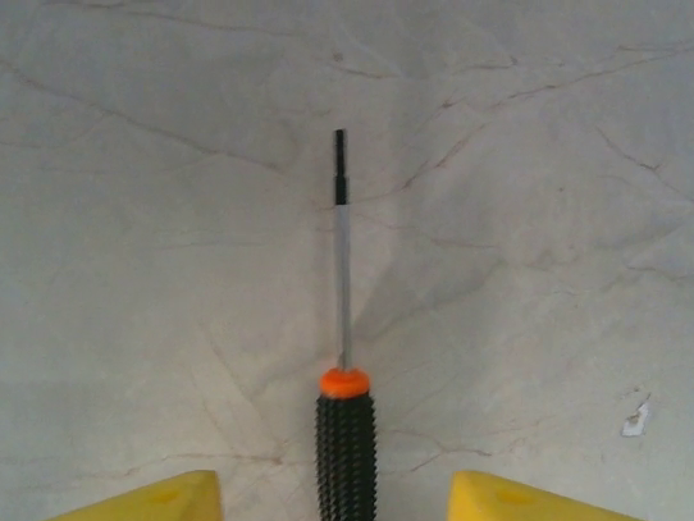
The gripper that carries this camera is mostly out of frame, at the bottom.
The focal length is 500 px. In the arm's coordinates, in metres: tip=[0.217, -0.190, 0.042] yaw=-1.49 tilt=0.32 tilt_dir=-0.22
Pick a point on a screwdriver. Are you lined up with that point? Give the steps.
Screwdriver: at (345, 416)
Spot straight below the gripper: (327, 461)
Gap right in the picture: about 0.003 m
Gap up in the picture: about 0.011 m
Picture right, in the arm's axes = (cos(yaw), sin(yaw)) = (cos(-1.49), sin(-1.49)) = (0.081, -0.997)
Picture up, in the arm's axes = (-sin(yaw), cos(yaw)) = (0.997, 0.081)
Move = gap right * picture right + gap up * picture up = 0.003 * (0.081, -0.997) + 0.011 * (0.997, 0.081) = (0.011, -0.002) m
Target = tip + move = (0.217, -0.190) + (0.011, -0.002) = (0.228, -0.192) m
Length of the move = sqrt(0.011^2 + (-0.002)^2) = 0.011 m
Lined up (within 0.02 m)? 0.011 < 0.02, so yes
